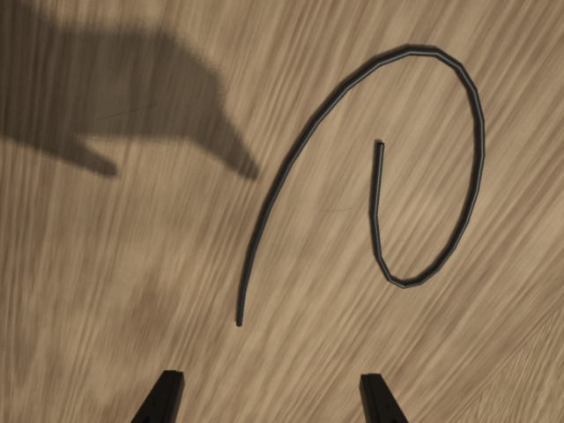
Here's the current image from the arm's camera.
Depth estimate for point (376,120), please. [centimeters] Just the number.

19.0

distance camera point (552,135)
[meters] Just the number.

0.194

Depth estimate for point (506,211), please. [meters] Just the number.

0.213

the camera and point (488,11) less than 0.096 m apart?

nope

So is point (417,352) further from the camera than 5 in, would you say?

yep

